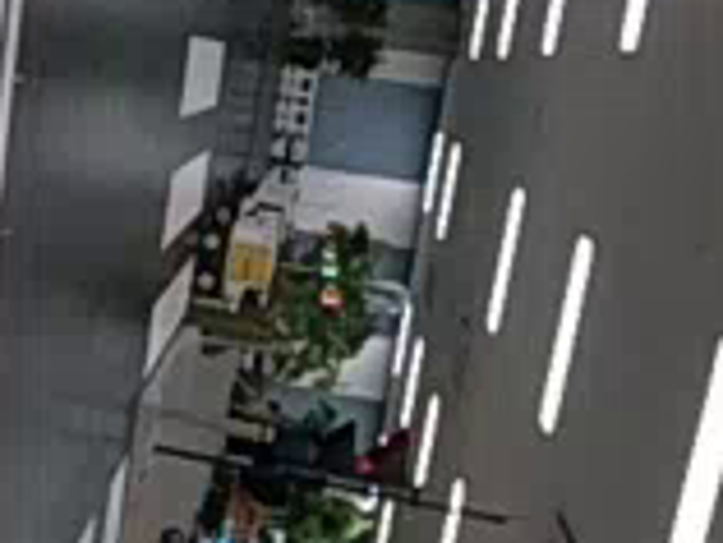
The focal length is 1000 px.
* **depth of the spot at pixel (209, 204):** 8913 mm.
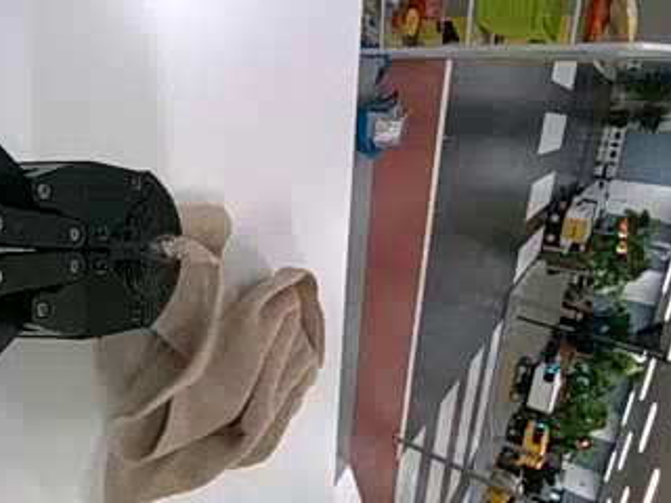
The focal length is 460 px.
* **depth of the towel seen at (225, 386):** 405 mm.
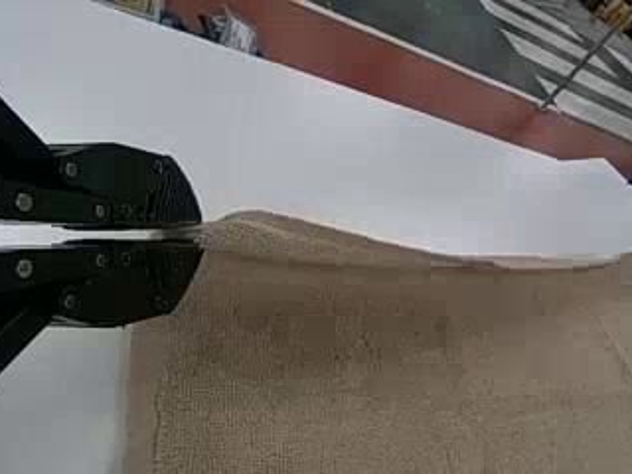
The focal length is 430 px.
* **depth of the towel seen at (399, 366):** 275 mm.
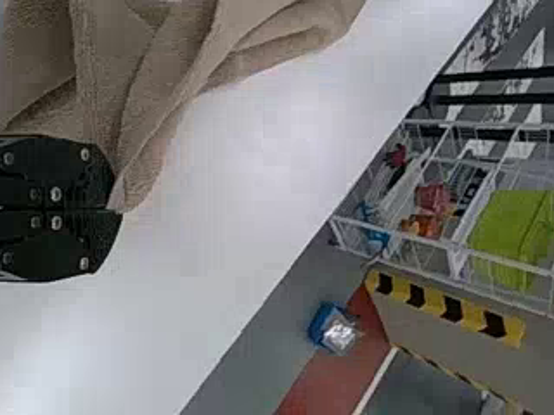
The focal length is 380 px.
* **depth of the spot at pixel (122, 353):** 334 mm.
